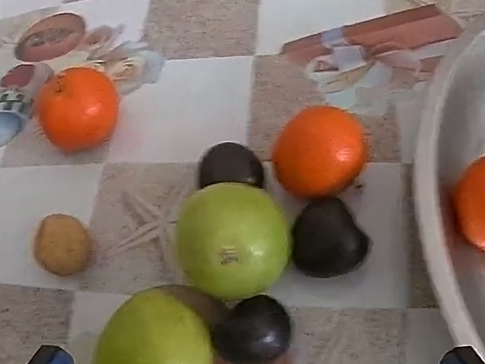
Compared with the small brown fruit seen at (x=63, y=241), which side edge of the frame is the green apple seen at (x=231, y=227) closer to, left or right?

right

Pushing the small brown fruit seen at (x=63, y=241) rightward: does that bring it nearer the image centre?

yes

